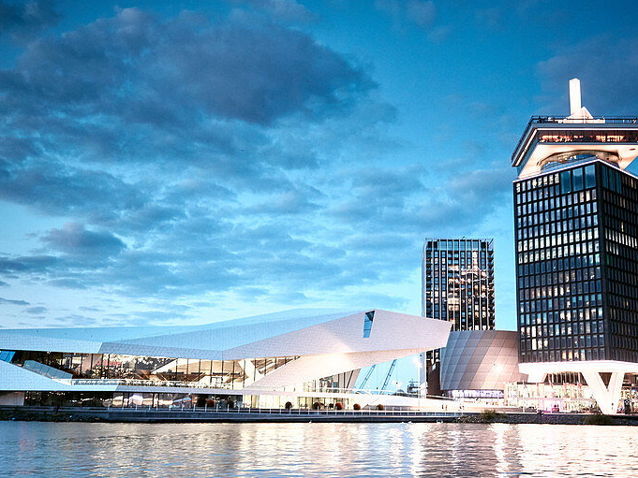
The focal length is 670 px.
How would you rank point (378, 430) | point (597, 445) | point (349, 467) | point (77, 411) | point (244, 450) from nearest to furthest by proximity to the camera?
point (349, 467)
point (244, 450)
point (597, 445)
point (378, 430)
point (77, 411)

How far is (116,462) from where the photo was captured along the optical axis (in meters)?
26.4

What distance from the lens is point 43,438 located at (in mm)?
41469

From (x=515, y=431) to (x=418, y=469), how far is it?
150 ft

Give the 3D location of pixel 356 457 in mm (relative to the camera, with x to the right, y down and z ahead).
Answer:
(1751, 10156, 30458)

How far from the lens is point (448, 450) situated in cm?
3610

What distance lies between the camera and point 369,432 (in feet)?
185

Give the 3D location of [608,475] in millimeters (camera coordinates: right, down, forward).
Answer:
(10910, 8955, 24329)

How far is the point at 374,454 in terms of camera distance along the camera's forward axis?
32775mm

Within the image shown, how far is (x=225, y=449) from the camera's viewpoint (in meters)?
34.7

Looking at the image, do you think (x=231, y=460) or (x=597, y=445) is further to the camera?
(x=597, y=445)

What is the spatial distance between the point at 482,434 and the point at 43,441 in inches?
1419

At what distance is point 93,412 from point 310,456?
5139 cm

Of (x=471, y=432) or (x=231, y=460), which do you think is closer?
(x=231, y=460)

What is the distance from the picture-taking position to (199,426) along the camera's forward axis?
64.9 m

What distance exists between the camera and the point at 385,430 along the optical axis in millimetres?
60182

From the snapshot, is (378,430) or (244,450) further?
(378,430)

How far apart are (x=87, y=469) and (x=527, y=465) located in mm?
17713

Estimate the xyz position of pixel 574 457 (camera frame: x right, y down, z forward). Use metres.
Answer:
(13.07, 11.23, 33.10)

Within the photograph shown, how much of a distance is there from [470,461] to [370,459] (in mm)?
4457

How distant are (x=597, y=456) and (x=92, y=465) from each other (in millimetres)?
25092

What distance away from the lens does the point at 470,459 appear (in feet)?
98.8

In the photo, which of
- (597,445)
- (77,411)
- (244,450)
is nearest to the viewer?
(244,450)
